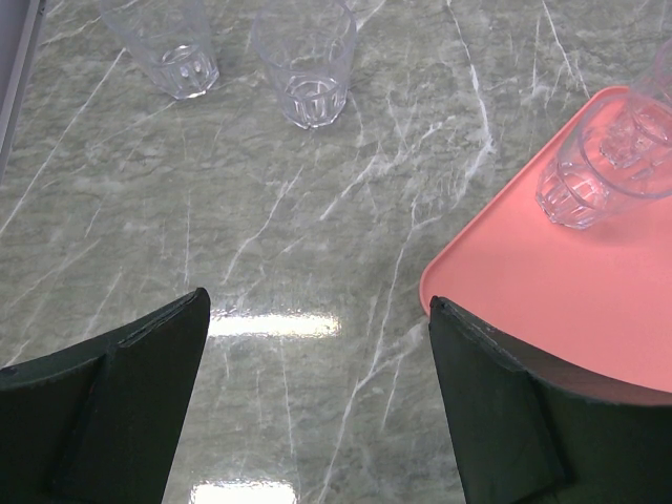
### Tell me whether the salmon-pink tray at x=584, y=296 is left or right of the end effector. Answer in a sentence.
Compared with the jaws, the salmon-pink tray is off to the right.

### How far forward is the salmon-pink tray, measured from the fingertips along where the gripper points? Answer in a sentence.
The approach-axis offset between the TCP and the salmon-pink tray is 11.5 centimeters.

